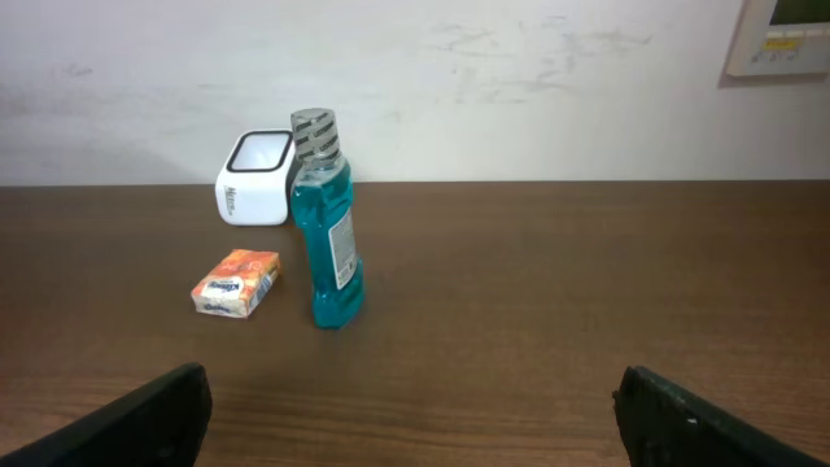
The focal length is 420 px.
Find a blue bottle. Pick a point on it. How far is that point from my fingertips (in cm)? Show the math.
Where the fingertips would meet: at (410, 386), depth ≈ 9.5 cm
Blue bottle: at (320, 190), depth ≈ 29.6 cm
Ahead = object depth - fingertip depth = 29.6 - 9.5 = 20.1 cm
Right of the fingertips ≈ -6.3 cm
Down from the fingertips ≈ -6.4 cm
Straight-line distance = √(ahead² + right² + down²) = √(20.1² + (-6.3)² + (-6.4)²) = 22.0 cm
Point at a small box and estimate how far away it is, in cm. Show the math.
Position in the image: (228, 292)
Edges: (209, 313), (271, 252)
Apparent size = √((271 - 209)² + (313 - 252)²) = 87 px
Real size ≈ 7.8 cm
Distance from the camera = focal length · real size / apparent size = 420 · 7.8 / 87 = 37.7 cm
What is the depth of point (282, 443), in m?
0.268
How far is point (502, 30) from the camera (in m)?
0.531
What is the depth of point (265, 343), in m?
0.350
